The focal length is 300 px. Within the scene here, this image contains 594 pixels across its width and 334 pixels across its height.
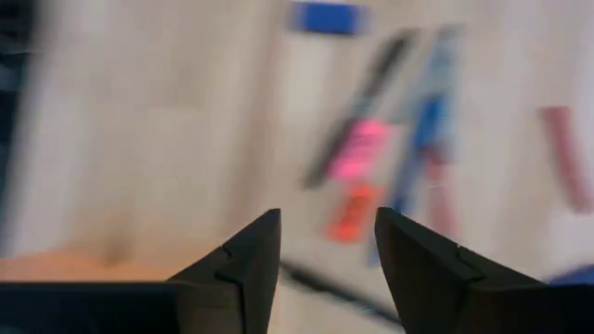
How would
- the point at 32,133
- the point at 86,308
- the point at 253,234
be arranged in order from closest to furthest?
the point at 86,308 < the point at 253,234 < the point at 32,133

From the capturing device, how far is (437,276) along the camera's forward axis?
6.7cm

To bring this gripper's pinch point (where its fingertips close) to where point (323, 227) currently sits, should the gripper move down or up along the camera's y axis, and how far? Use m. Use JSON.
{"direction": "down", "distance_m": 0.027}

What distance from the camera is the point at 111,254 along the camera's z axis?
0.227 meters

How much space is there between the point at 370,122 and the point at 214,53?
0.129 metres

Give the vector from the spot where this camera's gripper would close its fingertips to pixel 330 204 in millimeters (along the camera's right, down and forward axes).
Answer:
(14, 9, 120)

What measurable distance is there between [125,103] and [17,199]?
110mm

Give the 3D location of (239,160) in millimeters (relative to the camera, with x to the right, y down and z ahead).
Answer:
(-44, -6, 229)

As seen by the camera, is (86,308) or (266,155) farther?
(266,155)

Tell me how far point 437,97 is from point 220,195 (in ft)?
0.595

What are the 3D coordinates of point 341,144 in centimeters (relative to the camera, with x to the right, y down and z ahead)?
(3.2, -1.8, 22.8)

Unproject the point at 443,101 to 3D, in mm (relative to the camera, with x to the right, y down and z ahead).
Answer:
(111, -51, 230)

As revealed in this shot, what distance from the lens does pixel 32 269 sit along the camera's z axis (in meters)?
0.224

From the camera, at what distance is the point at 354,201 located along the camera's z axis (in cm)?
22.9

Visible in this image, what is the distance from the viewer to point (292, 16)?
0.228 metres

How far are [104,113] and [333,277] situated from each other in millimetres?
215

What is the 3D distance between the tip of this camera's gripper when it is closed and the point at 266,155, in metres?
0.128

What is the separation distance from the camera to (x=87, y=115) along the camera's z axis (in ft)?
0.745

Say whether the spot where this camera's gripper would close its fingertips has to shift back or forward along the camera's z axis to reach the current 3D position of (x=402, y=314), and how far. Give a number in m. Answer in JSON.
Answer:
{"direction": "back", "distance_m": 0.024}

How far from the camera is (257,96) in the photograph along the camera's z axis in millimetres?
228

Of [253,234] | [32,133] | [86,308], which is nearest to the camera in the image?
[86,308]

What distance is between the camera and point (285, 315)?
0.754 feet

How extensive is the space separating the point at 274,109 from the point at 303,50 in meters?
0.050

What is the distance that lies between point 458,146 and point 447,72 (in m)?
0.057

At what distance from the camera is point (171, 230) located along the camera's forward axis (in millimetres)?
228

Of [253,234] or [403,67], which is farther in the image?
[403,67]

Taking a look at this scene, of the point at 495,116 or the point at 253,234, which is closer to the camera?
the point at 253,234
